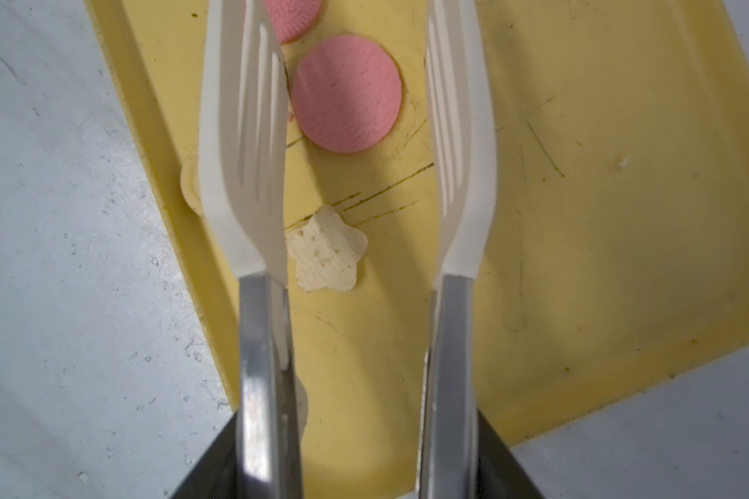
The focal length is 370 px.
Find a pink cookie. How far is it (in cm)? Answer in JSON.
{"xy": [347, 81], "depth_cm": 14.6}
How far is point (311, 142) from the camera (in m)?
0.151
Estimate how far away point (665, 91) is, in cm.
14.9
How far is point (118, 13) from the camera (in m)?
0.151
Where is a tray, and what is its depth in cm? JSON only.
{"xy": [647, 262], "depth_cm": 14.8}
